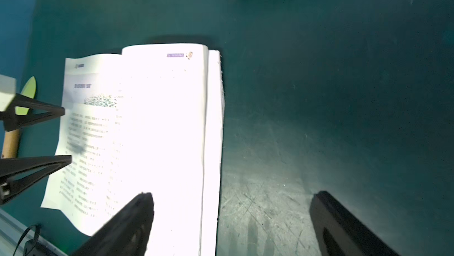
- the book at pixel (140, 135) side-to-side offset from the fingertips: 13.1cm to the left
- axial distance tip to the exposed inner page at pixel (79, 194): 15.0cm
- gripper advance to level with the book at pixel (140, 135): 16.1cm
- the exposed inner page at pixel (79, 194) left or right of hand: Left
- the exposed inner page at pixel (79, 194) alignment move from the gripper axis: 25.0cm to the left, 17.9cm down
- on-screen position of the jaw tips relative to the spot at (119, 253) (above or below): Above
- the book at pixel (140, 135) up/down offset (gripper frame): 7.6cm down
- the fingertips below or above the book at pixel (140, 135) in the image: Below
